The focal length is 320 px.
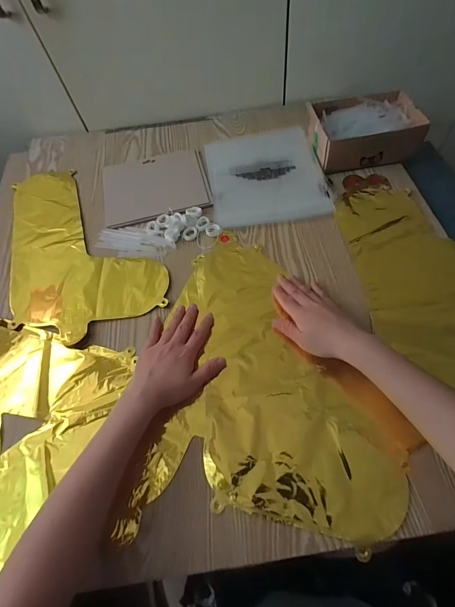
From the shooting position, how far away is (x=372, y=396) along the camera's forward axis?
402 millimetres

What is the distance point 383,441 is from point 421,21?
35.94 inches

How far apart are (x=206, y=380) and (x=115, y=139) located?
23.66 inches

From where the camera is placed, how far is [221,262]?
1.709 ft

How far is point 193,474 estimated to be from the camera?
0.383 m

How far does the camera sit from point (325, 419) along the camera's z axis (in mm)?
392

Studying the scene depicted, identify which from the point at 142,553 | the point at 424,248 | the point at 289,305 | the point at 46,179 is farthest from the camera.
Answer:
the point at 46,179

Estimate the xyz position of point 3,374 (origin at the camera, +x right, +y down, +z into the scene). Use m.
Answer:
(-0.318, 0.099, 0.465)

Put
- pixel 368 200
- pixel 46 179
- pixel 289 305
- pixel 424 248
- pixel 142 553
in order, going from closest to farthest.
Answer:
pixel 142 553, pixel 289 305, pixel 424 248, pixel 368 200, pixel 46 179

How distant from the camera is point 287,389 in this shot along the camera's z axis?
41.5cm

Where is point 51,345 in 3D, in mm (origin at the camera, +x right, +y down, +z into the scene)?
(-261, 61, 482)

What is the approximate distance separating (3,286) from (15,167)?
31.9 centimetres

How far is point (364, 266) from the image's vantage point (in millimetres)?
488

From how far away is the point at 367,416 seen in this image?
0.391 meters

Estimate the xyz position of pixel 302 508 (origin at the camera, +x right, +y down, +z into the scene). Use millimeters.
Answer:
(82, 222, 354)

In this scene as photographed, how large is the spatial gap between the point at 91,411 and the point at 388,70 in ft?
3.357

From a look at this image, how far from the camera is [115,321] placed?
1.600 feet

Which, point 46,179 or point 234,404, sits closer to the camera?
point 234,404

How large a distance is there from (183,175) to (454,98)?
70.5 cm

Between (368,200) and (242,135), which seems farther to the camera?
(242,135)

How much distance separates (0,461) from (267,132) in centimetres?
72.2

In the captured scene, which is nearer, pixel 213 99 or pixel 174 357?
pixel 174 357

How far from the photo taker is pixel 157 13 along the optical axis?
0.552 metres
